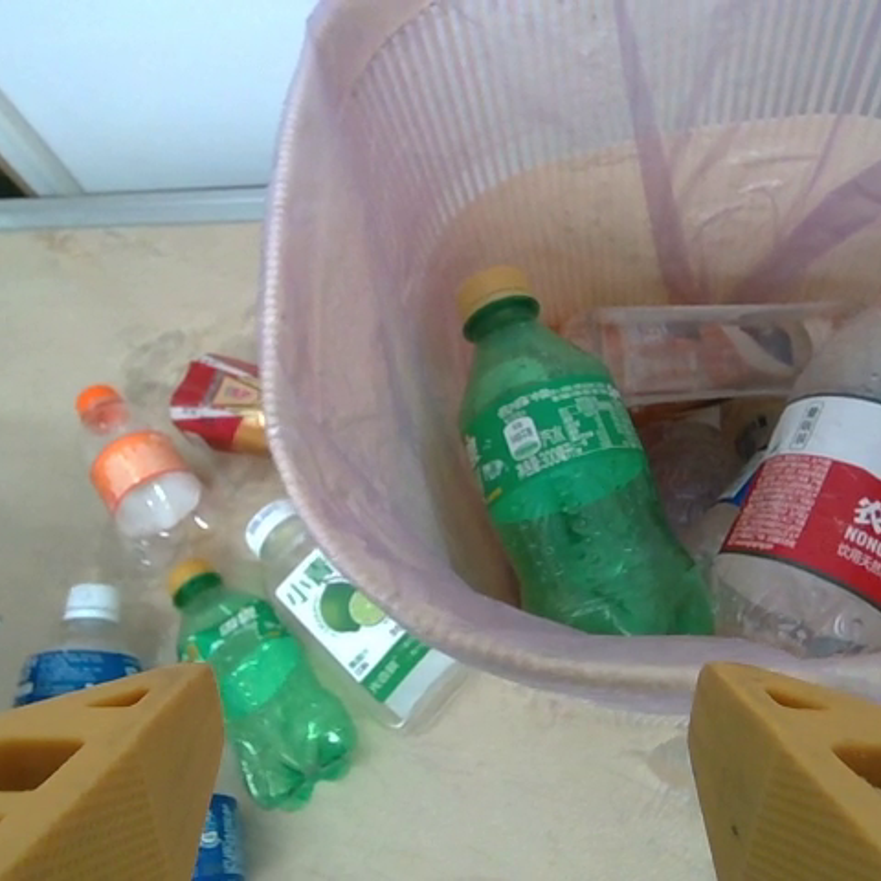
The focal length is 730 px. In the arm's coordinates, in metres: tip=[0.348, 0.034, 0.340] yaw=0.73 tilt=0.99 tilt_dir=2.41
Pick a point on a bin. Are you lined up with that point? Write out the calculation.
Bin: at (635, 151)
Where the gripper would land if it went straight down: (569, 806)
Gap right in the image ≈ 0.057 m
Gap up in the image ≈ 0.244 m
Image right, in the arm's axes = (cos(yaw), sin(yaw)) = (cos(0.73), sin(0.73)) = (0.745, 0.667)
Image up, in the arm's axes = (-sin(yaw), cos(yaw)) = (-0.667, 0.745)
Move = gap right * image right + gap up * image up = 0.057 * (0.745, 0.667) + 0.244 * (-0.667, 0.745) = (-0.120, 0.220) m
New position = tip + move = (0.348, 0.034) + (-0.120, 0.220) = (0.228, 0.254) m
Distance to move = sqrt((-0.120)^2 + 0.220^2) = 0.251 m
Lined up (within 0.02 m)? 0.251 >= 0.02, so no
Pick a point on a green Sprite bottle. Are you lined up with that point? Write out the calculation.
Green Sprite bottle: at (555, 450)
Where the gripper would land if it went straight down: (569, 806)
Gap right in the image ≈ 0.012 m
Gap up in the image ≈ 0.098 m
Image right, in the arm's axes = (cos(yaw), sin(yaw)) = (cos(0.73), sin(0.73)) = (0.745, 0.667)
Image up, in the arm's axes = (-sin(yaw), cos(yaw)) = (-0.667, 0.745)
Move = gap right * image right + gap up * image up = 0.012 * (0.745, 0.667) + 0.098 * (-0.667, 0.745) = (-0.056, 0.081) m
New position = tip + move = (0.348, 0.034) + (-0.056, 0.081) = (0.292, 0.115) m
Distance to move = sqrt((-0.056)^2 + 0.081^2) = 0.098 m
Lined up (within 0.02 m)? 0.098 >= 0.02, so no
